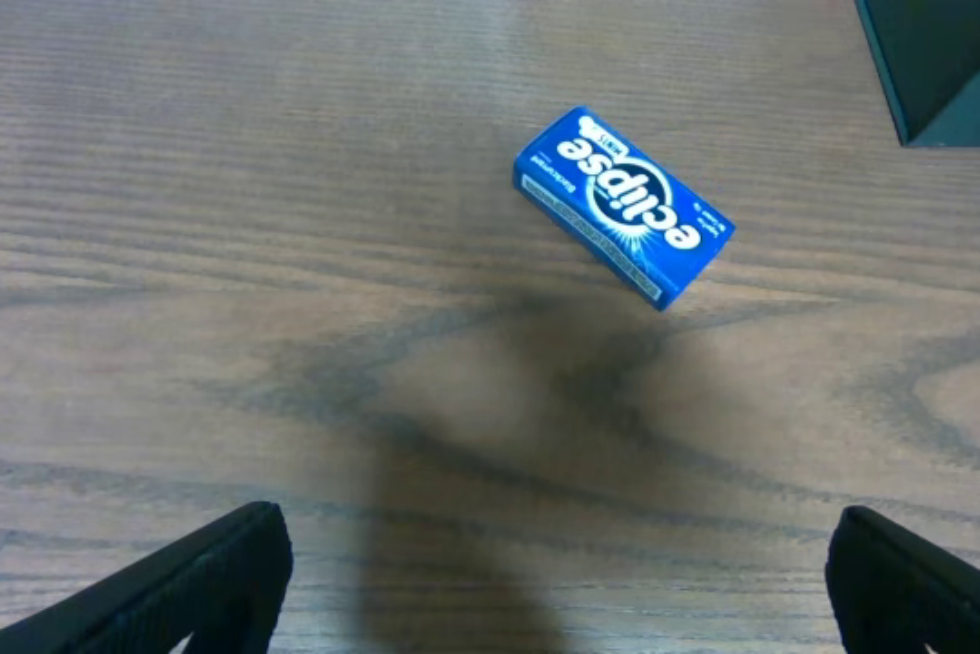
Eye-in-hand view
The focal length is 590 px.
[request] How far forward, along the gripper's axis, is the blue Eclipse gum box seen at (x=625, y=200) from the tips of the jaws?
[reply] 13.7 cm
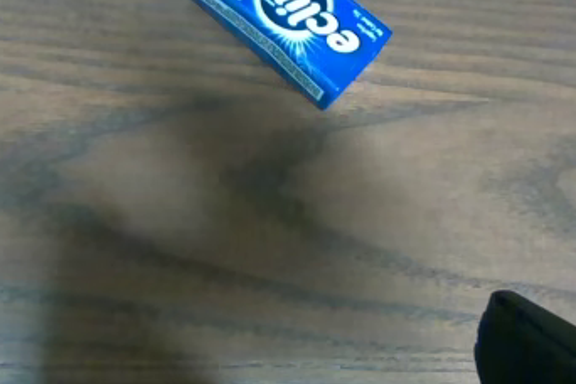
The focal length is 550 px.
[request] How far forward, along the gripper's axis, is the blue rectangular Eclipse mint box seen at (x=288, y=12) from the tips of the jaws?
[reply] 13.5 cm
